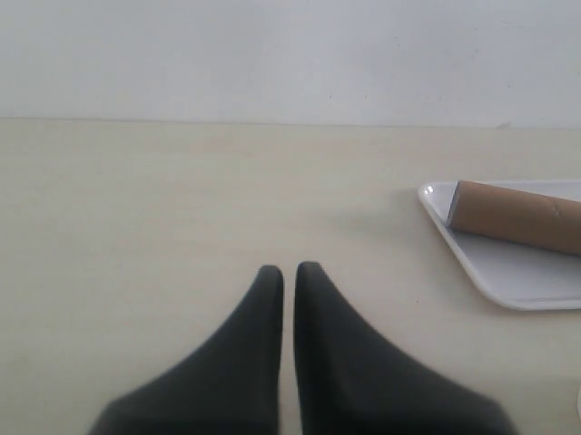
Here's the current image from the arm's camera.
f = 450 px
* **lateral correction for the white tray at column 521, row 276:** Right
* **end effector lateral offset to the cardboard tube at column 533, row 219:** Right by 21.9 centimetres
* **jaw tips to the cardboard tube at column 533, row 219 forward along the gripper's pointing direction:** 27.4 centimetres
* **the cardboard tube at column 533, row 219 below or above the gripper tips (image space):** Above
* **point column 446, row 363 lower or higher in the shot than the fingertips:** Lower
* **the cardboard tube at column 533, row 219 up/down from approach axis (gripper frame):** Down by 9.0 centimetres
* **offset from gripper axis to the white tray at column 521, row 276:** Right by 20.2 centimetres, down by 13.2 centimetres
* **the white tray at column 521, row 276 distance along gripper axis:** 24.5 centimetres
